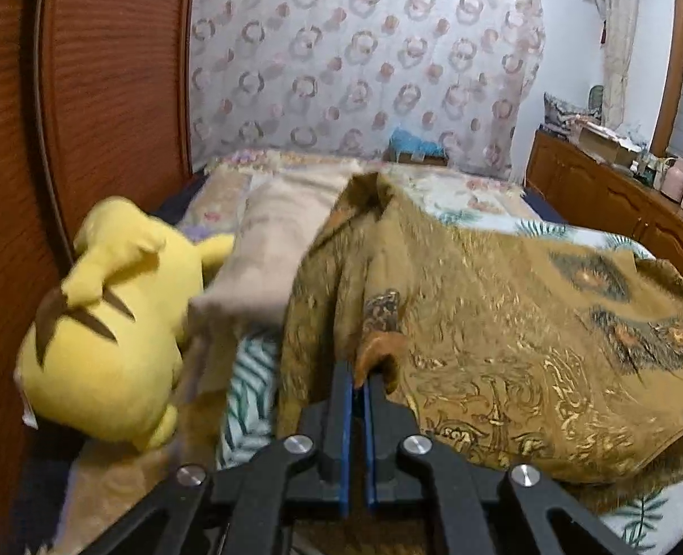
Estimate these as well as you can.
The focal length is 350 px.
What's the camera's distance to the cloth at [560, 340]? It's roughly 23.6 cm from the lens.
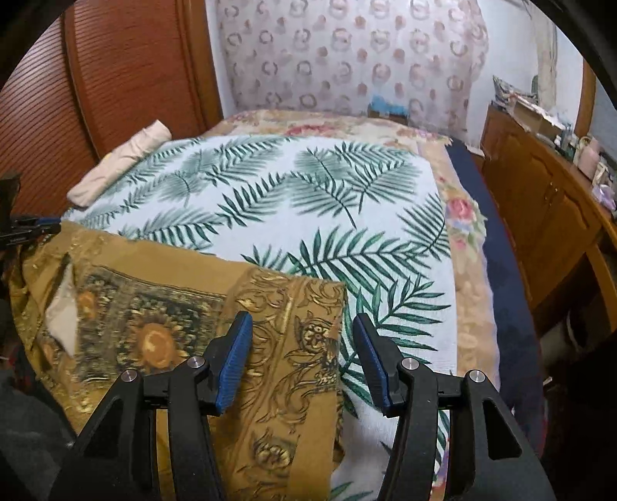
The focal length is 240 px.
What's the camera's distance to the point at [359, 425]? It's roughly 11.6 cm from the lens.
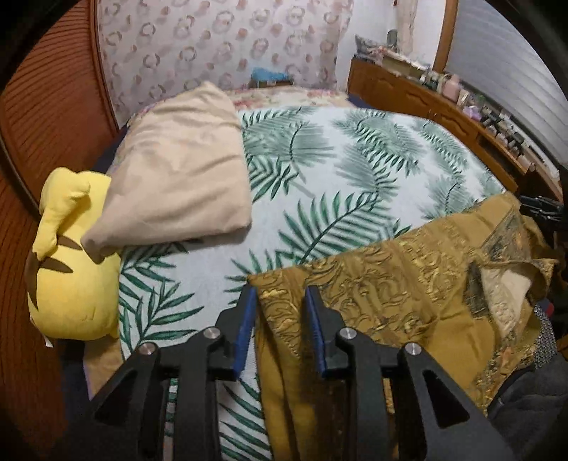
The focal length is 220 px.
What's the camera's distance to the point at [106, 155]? It's roughly 63.8 cm from the lens.
